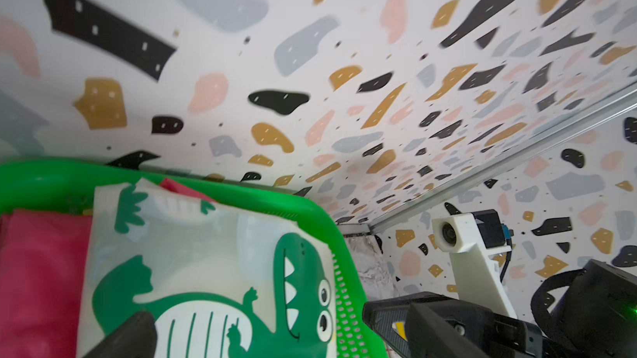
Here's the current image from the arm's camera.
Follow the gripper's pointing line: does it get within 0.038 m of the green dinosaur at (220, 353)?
no
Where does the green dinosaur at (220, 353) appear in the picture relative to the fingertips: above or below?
below
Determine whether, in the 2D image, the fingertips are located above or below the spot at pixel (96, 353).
above
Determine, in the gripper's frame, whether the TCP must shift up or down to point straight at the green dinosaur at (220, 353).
down
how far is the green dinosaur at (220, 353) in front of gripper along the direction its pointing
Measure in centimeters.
roughly 3.8 cm
